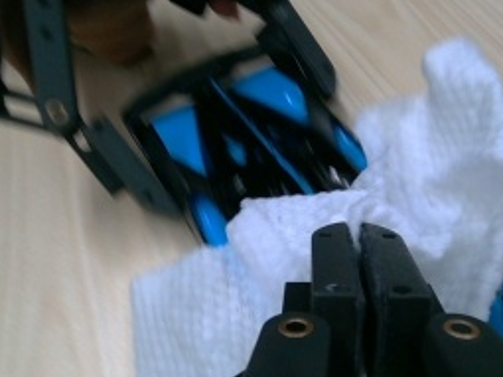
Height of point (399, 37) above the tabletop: 0 millimeters
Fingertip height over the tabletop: 34 millimeters
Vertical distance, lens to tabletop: 132 millimeters
